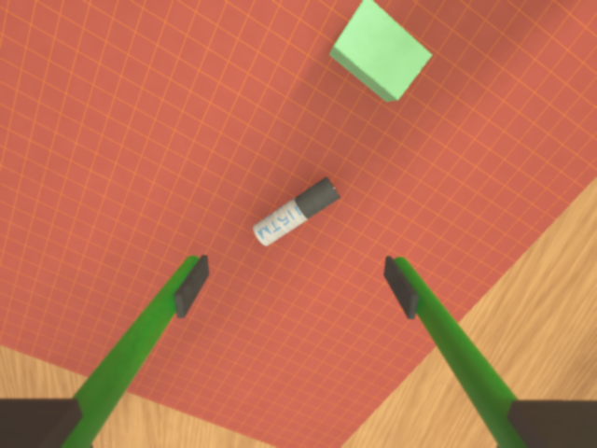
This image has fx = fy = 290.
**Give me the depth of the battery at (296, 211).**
Approximately 20.0 cm

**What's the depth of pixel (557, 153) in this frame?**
Approximately 20.5 cm

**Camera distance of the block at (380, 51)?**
Approximately 16.0 cm

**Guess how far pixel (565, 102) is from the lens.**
Approximately 19.3 cm

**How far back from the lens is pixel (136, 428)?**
Approximately 30.6 cm

